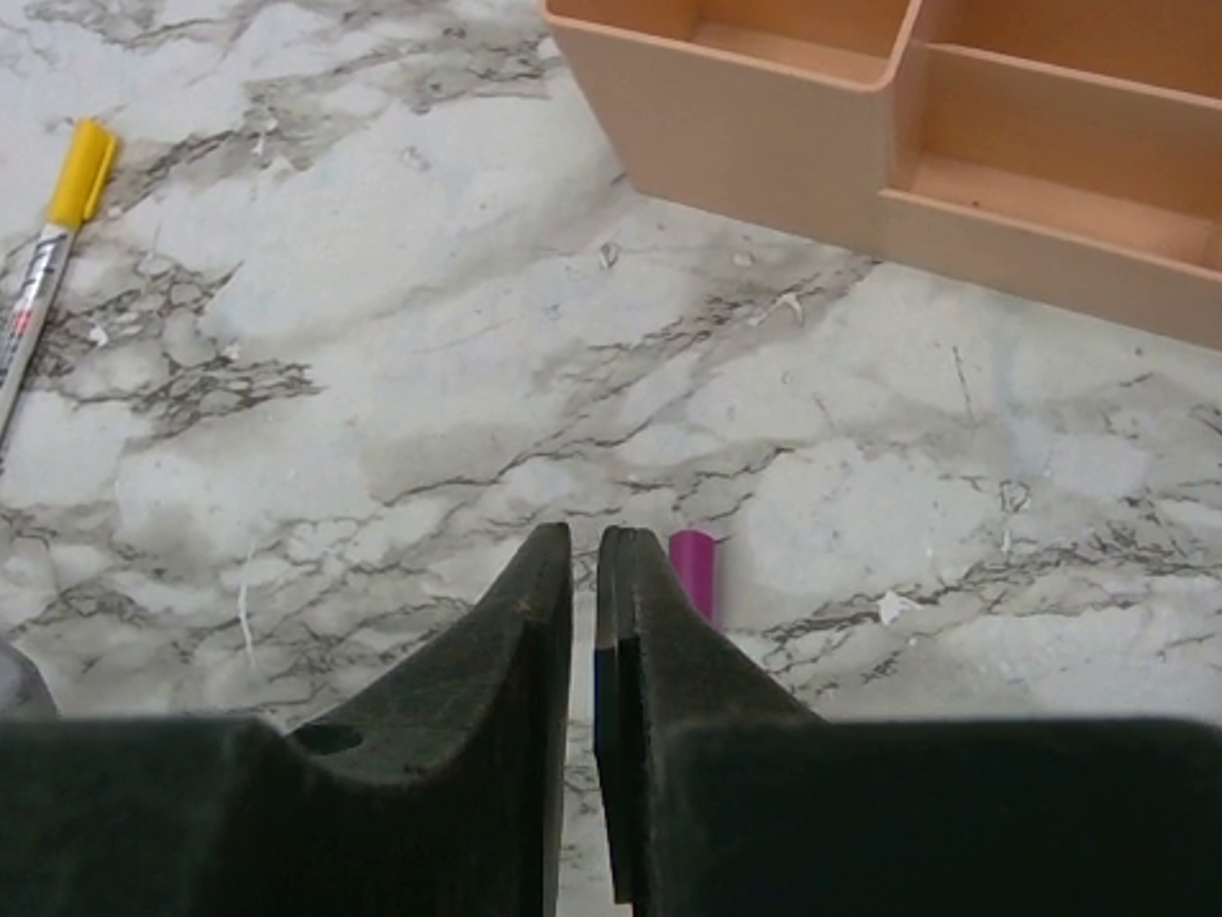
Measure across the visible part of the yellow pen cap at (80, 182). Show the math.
Actual size ≈ 3.9 cm
Edge pixels: (65, 227), (101, 126)
Apparent size = √((101 - 65)² + (227 - 126)²) = 107 px
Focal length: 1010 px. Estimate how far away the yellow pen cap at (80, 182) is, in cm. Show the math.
Distance = focal length · actual size / apparent size = 1010 · 3.9 / 107 = 36.8 cm
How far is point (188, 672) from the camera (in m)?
0.31
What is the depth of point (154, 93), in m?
0.37
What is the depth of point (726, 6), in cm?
30.7
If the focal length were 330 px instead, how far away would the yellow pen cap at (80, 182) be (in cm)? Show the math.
Distance = focal length · actual size / apparent size = 330 · 3.9 / 107 = 12.0 cm
